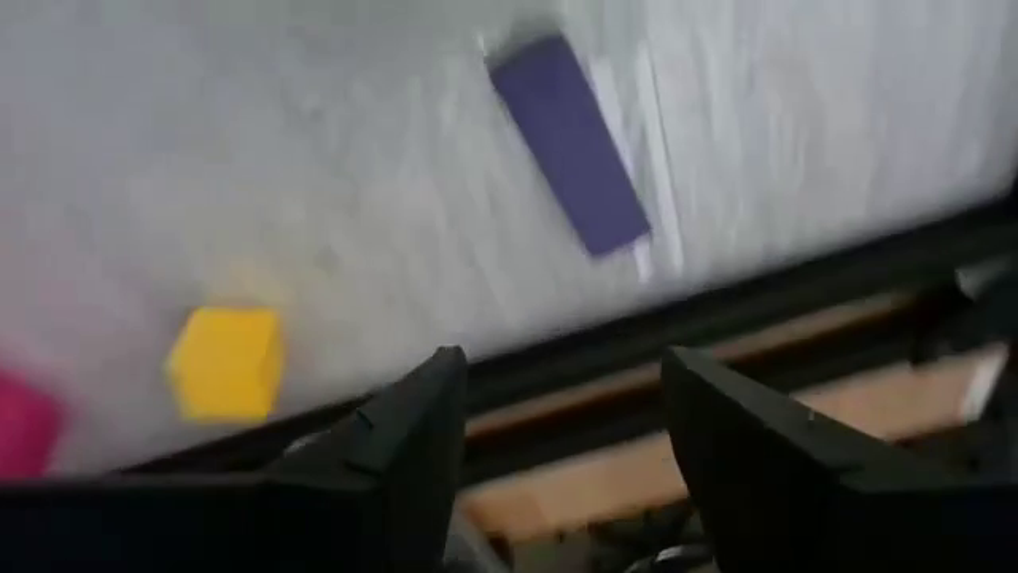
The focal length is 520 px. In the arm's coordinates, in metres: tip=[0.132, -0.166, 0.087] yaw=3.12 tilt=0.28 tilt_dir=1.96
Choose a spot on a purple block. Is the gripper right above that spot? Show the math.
Purple block: at (571, 145)
Spot straight below the gripper: (504, 182)
Error right in the picture ≈ 0.021 m
Error up in the picture ≈ 0.017 m
Picture right, in the arm's axes = (cos(yaw), sin(yaw)) = (cos(3.12), sin(3.12)) = (-1.000, 0.022)
Picture up, in the arm's axes = (-sin(yaw), cos(yaw)) = (-0.022, -1.000)
Move = error right * picture right + error up * picture up = 0.021 * (-1.000, 0.022) + 0.017 * (-0.022, -1.000) = (-0.021, -0.017) m
Goal = tip + move = (0.132, -0.166) + (-0.021, -0.017) = (0.111, -0.183) m
Length of the move = sqrt((-0.021)^2 + (-0.017)^2) = 0.027 m
Lined up (within 0.02 m)? 0.027 >= 0.02, so no
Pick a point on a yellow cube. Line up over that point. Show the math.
Yellow cube: at (228, 365)
Spot straight below the gripper: (504, 182)
Error right in the picture ≈ -0.101 m
Error up in the picture ≈ -0.050 m
Picture right, in the arm's axes = (cos(yaw), sin(yaw)) = (cos(3.12), sin(3.12)) = (-1.000, 0.022)
Picture up, in the arm's axes = (-sin(yaw), cos(yaw)) = (-0.022, -1.000)
Move = error right * picture right + error up * picture up = -0.101 * (-1.000, 0.022) + (-0.050) * (-0.022, -1.000) = (0.102, 0.048) m
Goal = tip + move = (0.132, -0.166) + (0.102, 0.048) = (0.234, -0.118) m
Length of the move = sqrt(0.102^2 + 0.048^2) = 0.113 m
Lined up to begin with (within 0.02 m)? 0.113 >= 0.02, so no
